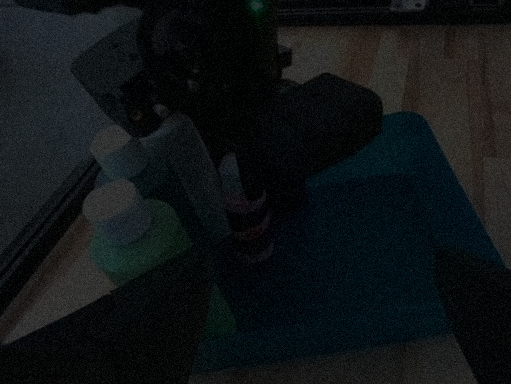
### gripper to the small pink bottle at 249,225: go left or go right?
Left

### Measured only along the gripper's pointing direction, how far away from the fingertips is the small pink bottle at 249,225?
183 mm

